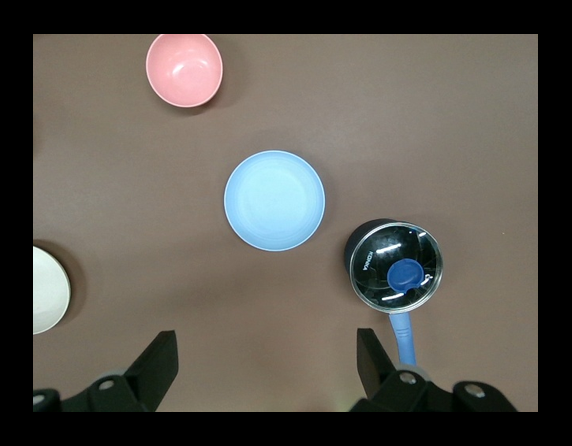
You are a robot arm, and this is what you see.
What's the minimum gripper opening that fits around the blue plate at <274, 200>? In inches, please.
8.0 inches
